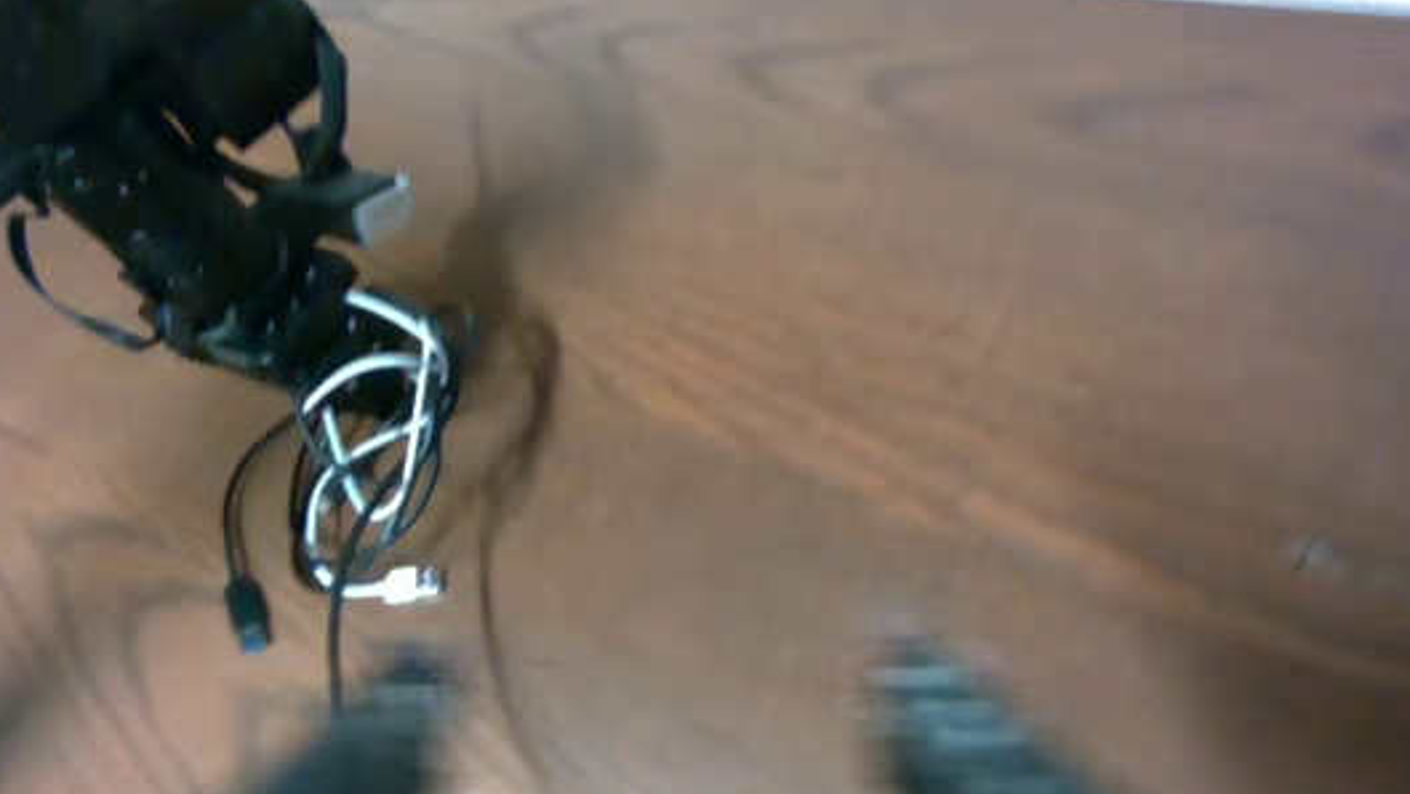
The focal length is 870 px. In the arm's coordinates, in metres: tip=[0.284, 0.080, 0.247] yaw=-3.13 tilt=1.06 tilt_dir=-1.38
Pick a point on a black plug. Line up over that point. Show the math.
Black plug: pixel (243, 595)
Where the gripper would land: below the picture
Offset right in the picture: about -0.292 m
Offset up in the picture: about 0.143 m
Picture right, in the arm's axes = (cos(yaw), sin(yaw)) = (cos(-3.13), sin(-3.13)) = (-1.000, -0.012)
Picture up, in the arm's axes = (-sin(yaw), cos(yaw)) = (0.012, -1.000)
Move = offset right * picture right + offset up * picture up = -0.292 * (-1.000, -0.012) + 0.143 * (0.012, -1.000) = (0.294, -0.139) m
New position = tip + move = (0.284, 0.080) + (0.294, -0.139) = (0.578, -0.059) m
Distance to move = sqrt(0.294^2 + (-0.139)^2) = 0.325 m
Lined up before moving (within 0.02 m)? 0.325 >= 0.02, so no
